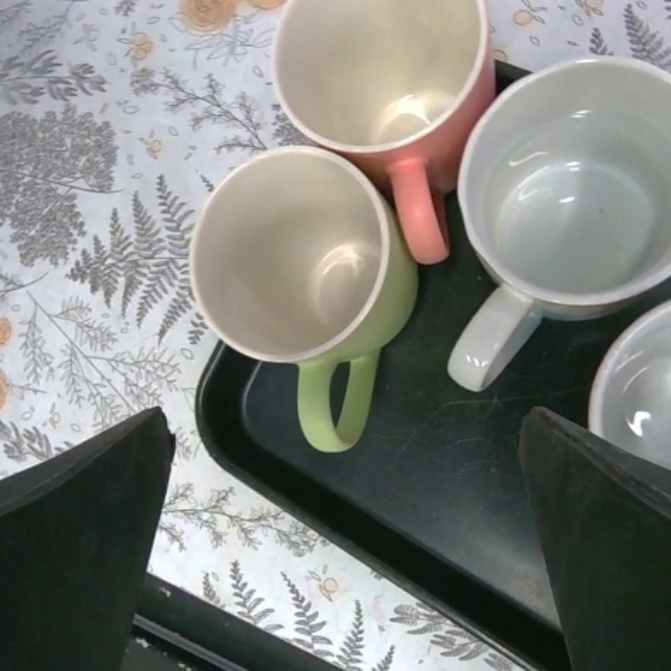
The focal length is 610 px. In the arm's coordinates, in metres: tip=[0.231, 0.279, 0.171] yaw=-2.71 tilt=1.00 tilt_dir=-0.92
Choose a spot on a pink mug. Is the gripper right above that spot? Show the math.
Pink mug: pixel (384, 67)
Where the gripper would land: (452, 410)
Error right in the picture: about -0.023 m
Error up in the picture: about 0.163 m
Picture right, in the arm's axes = (cos(yaw), sin(yaw)) = (cos(-2.71), sin(-2.71)) = (-0.908, -0.418)
Picture up, in the arm's axes = (-sin(yaw), cos(yaw)) = (0.418, -0.908)
Move = error right * picture right + error up * picture up = -0.023 * (-0.908, -0.418) + 0.163 * (0.418, -0.908) = (0.089, -0.138) m
Goal = tip + move = (0.231, 0.279) + (0.089, -0.138) = (0.320, 0.141) m
Distance to move = sqrt(0.089^2 + (-0.138)^2) = 0.164 m
Lined up (within 0.02 m)? 0.164 >= 0.02, so no
